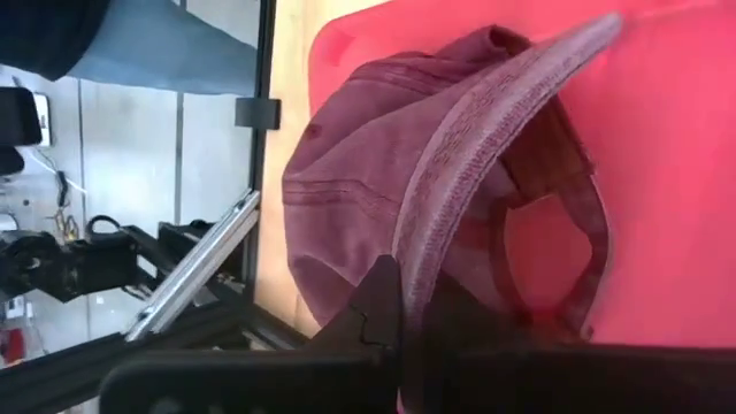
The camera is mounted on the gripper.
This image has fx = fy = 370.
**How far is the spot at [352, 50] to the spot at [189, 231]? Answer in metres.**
0.328

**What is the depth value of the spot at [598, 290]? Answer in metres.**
0.172

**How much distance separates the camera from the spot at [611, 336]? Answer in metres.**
0.178

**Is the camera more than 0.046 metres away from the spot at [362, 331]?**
yes

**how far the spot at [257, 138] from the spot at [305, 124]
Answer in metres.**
0.060

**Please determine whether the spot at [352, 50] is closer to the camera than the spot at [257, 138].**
yes

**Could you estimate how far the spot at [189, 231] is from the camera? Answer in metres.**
0.464

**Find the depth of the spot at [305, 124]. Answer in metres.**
0.295

